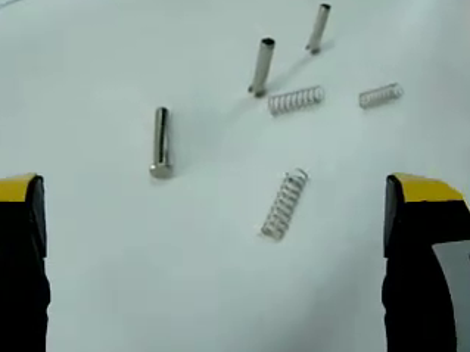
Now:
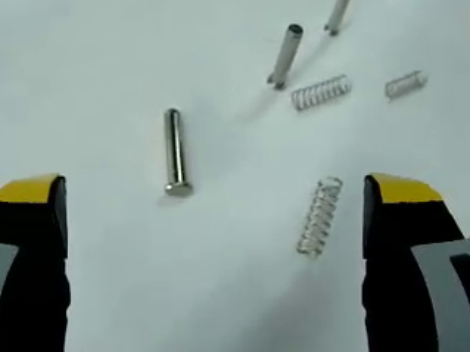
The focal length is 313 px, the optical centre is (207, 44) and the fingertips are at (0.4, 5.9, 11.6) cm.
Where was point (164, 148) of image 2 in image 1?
[153, 139]
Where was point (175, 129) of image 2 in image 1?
[165, 124]
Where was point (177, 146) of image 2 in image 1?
[164, 139]
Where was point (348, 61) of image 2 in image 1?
[325, 75]
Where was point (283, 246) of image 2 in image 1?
[251, 229]
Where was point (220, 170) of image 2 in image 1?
[201, 161]
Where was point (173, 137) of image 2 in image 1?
[161, 131]
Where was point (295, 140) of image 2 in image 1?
[269, 140]
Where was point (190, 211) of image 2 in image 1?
[172, 193]
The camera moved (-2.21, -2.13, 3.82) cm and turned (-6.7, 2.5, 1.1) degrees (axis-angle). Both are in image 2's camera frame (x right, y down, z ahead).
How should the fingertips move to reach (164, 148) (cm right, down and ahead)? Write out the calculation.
In image 1: (153, 139)
Lens distortion: small
With the camera's turn undone = (153, 139) rotated by (6.7, -2.5, -1.1) degrees = (142, 102)
Disparity in y = 102 - 148 = -46 px
Pixels from centre = 102 - 44 = 58 px
Depth = (focal length * move down - pixels from centre * move ahead) / disparity = (313 * (-2.13) - 58 * 3.82) / (-46) = (-666.69 - 221.56) / (-46) = -888.25 / (-46) = 19.3 cm
Right of the camera: about -2.8 cm
Down from the camera: about 6.7 cm
Offset = (right, down, depth) - fingertips = (-2.8, 6.7, 19.3) - (0.4, 5.9, 11.6) = (-3.2, 0.8, 7.7) cm
Between the fingers? no
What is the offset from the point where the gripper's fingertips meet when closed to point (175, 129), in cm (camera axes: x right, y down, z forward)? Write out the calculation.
In image 1: (165, 124)
Lens distortion: small
With the camera's turn undone = (165, 124) rotated by (6.7, -2.5, -1.1) degrees = (153, 87)
Disparity in y = 87 - 129 = -42 px
Pixels from centre = 87 - 44 = 43 px
Depth = (focal length * move down - pixels from centre * move ahead) / disparity = (313 * (-2.13) - 43 * 3.82) / (-42) = (-666.69 - 164.26) / (-42) = -830.95 / (-42) = 19.8 cm
Right of the camera = (x - centre x) * depth / focal length = (175 - 207) * 19.8 / 313 = -2.0 cm
Down from the camera = (y - centre y) * depth / focal length = (129 - 44) * 19.8 / 313 = 5.4 cm
Offset = (right, down, depth) - fingertips = (-2.0, 5.4, 19.8) - (0.4, 5.9, 11.6) = (-2.4, -0.5, 8.2) cm
Between the fingers? no
